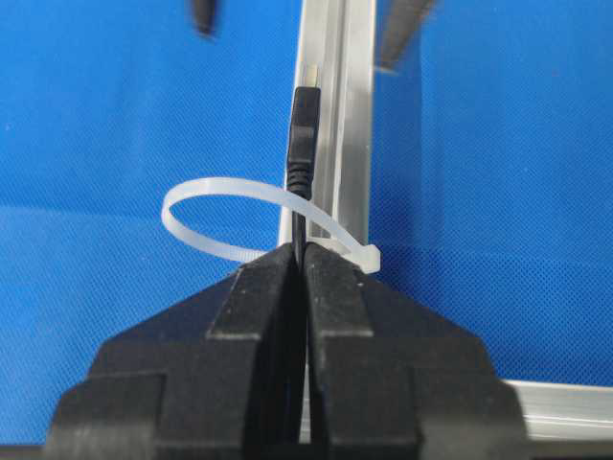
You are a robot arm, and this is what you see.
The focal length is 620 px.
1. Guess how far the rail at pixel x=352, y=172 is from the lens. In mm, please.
Around 217 mm
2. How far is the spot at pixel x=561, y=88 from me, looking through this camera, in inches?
Around 10.5 in
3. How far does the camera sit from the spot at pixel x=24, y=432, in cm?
Around 20.6 cm
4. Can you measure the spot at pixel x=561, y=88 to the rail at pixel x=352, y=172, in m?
Around 0.113 m
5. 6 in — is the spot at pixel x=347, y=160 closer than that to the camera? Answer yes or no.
No
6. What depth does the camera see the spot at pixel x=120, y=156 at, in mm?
Around 254 mm
